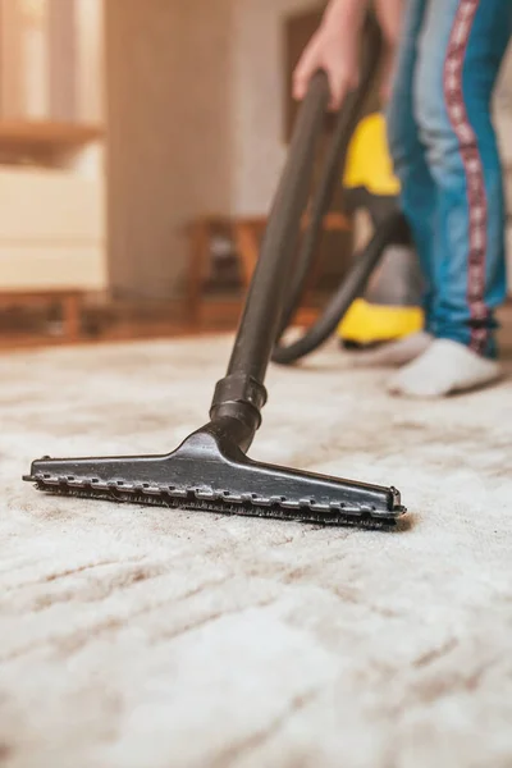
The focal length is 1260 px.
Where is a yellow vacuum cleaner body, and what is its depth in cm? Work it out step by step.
Pixel: (397, 261)
Endpoints: (369, 115), (387, 341)
Apparent size = sqrt((387 - 369)^2 + (341 - 115)^2) = 227 px
Real size ≈ 39.3 cm
Depth = focal length * real size / apparent size = 1260 * 39.3 / 227 = 218.1 cm
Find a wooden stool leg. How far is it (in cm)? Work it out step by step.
Pixel: (196, 269)
Endpoints: (192, 324), (200, 222)
Apparent size = sqrt((200 - 192)^2 + (324 - 222)^2) = 102 px
Real size ≈ 33.5 cm
Depth = focal length * real size / apparent size = 1260 * 33.5 / 102 = 413.8 cm
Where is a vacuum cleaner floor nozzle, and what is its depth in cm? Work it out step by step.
Pixel: (222, 485)
Endpoints: (32, 465), (403, 508)
Apparent size = sqrt((403 - 32)^2 + (508 - 465)^2) = 373 px
Real size ≈ 33.7 cm
Depth = focal length * real size / apparent size = 1260 * 33.7 / 373 = 113.8 cm
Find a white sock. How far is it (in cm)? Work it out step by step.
Pixel: (444, 371)
Endpoints: (389, 382), (497, 362)
Apparent size = sqrt((497 - 389)^2 + (382 - 362)^2) = 110 px
Real size ≈ 14.7 cm
Depth = focal length * real size / apparent size = 1260 * 14.7 / 110 = 168.4 cm
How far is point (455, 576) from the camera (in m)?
1.044
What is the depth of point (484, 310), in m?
1.734
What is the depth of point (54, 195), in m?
2.600
